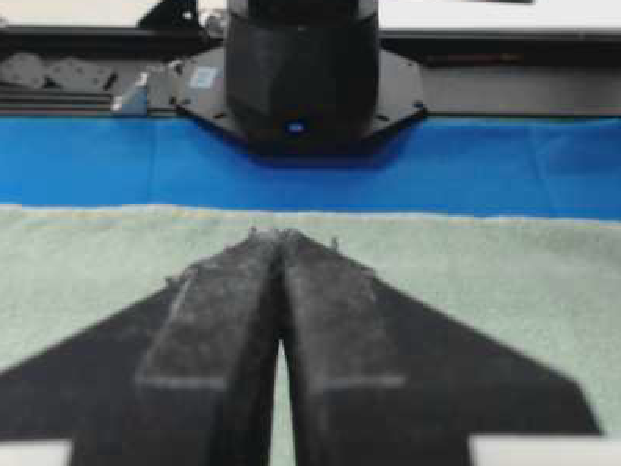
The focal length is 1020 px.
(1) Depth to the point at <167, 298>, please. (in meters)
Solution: 0.116 meters
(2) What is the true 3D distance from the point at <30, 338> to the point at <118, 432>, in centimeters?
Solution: 46.0 centimeters
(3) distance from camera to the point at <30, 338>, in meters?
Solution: 0.521 meters
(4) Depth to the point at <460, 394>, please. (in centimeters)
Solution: 8.8 centimeters
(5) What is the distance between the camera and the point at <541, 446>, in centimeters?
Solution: 8.0 centimeters
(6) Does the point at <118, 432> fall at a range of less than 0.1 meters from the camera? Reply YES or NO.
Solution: YES
